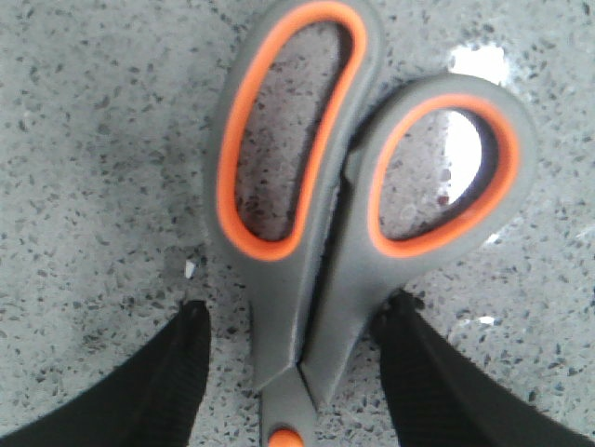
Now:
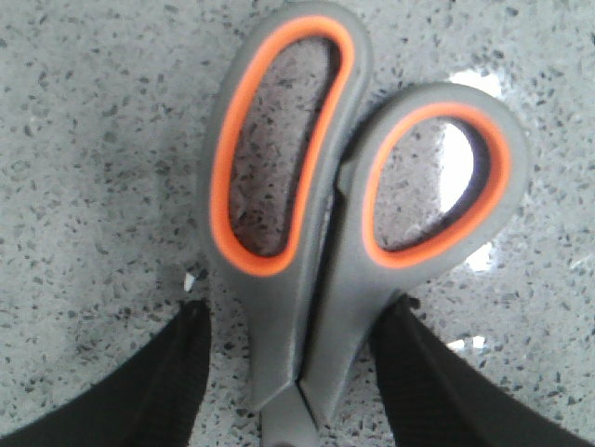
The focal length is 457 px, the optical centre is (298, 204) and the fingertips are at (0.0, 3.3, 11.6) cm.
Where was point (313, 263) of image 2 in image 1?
[318, 248]
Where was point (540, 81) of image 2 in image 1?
[532, 54]
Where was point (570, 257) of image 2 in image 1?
[567, 230]
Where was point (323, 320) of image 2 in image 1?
[326, 305]
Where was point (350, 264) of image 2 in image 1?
[354, 252]
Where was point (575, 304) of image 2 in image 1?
[573, 276]
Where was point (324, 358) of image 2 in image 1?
[326, 343]
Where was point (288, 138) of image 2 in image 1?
[295, 126]
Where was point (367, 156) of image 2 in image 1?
[375, 146]
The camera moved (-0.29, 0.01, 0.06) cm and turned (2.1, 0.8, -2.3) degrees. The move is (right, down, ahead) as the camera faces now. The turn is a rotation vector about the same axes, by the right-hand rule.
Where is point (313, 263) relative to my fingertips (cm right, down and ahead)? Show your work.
In image 1: (318, 248)
Lens distortion: small
Corrected for the turn = (318, 248) rotated by (-2.1, -0.8, 2.3) degrees = (310, 266)
Parallax in x = 310 − 313 = -3 px, too small to triangulate
Depth by eye ≈ 11.9 cm
Right of the camera = (x − centre x) × depth / focal length = (313 − 298) × 11.9 / 457 = 0.4 cm
Down from the camera = (y − centre y) × depth / focal length = (263 − 204) × 11.9 / 457 = 1.5 cm
Offset = (right, down, depth) − fingertips = (0.4, 1.5, 11.9) − (0.0, 3.3, 11.6) = (0.4, -1.8, 0.3) cm
Would the fingertips close on that exact spot? maybe
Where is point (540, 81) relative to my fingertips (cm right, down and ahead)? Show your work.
In image 1: (532, 54)
Lens distortion: small
Corrected for the turn = (532, 54) rotated by (-2.1, -0.8, 2.3) degrees = (527, 82)
Parallax in x = 527 − 540 = -13 px
Pixels from centre = 527 − 298 = 229 px
Depth = (focal length × move right − pixels from centre × move ahead) / parallax = (457 × (-0.29) − 229 × 0.06) / (-13) = (-132.53 − 13.74) / (-13) = -146.27 / (-13) = 11.3 cm
Right of the camera = (x − centre x) × depth / focal length = (540 − 298) × 11.3 / 457 = 6.0 cm
Down from the camera = (y − centre y) × depth / focal length = (81 − 204) × 11.3 / 457 = -3.0 cm
Offset = (right, down, depth) − fingertips = (6.0, -3.0, 11.3) − (0.0, 3.3, 11.6) = (6.0, -6.3, -0.3) cm
Would the fingertips close on that exact spot? no
